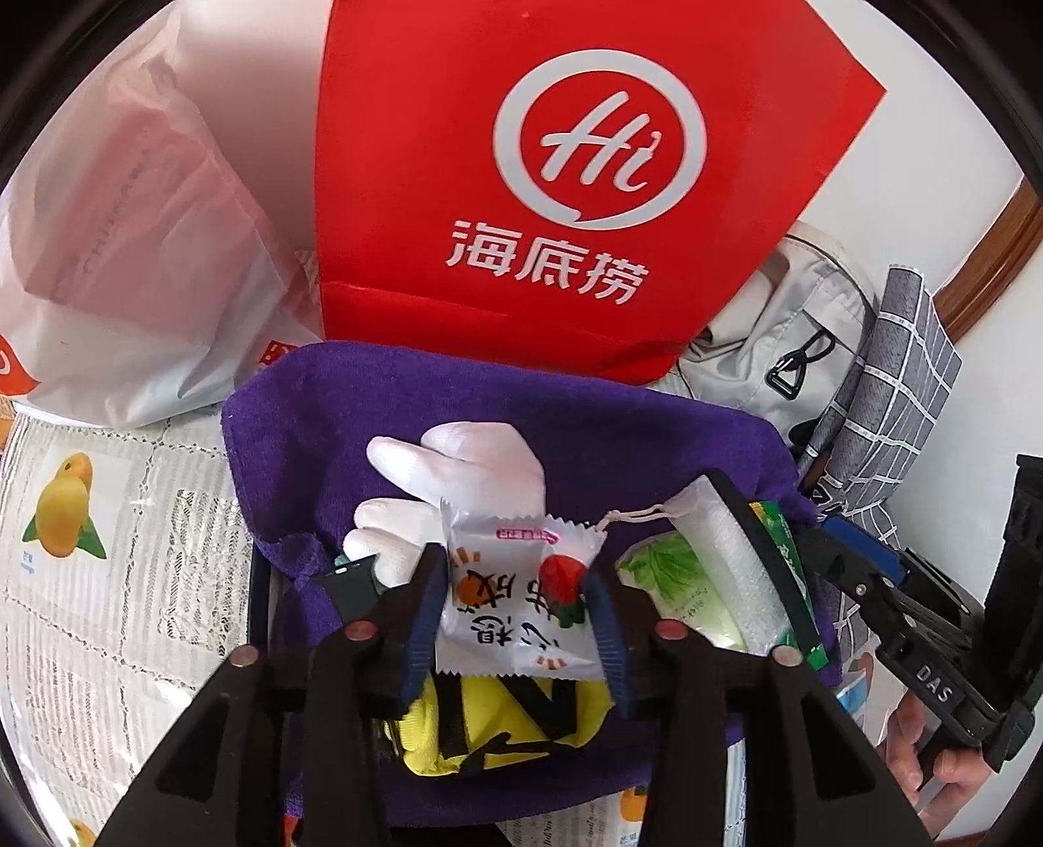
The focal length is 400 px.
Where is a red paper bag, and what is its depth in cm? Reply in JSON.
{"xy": [545, 184], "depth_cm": 13.6}
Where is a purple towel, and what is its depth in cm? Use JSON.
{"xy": [610, 445], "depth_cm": 23.8}
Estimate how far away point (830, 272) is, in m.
0.19
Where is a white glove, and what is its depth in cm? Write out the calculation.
Location: (483, 468)
Edges: (357, 526), (525, 443)
Apparent span = √((525 - 357)² + (526 - 443)²) = 187 px
Actual span ≈ 8.0 cm
Distance from the camera = focal length · actual span / apparent span = 400 · 8.0 / 187 = 17.1 cm
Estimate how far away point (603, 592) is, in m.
0.09
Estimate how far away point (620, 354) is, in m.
0.23
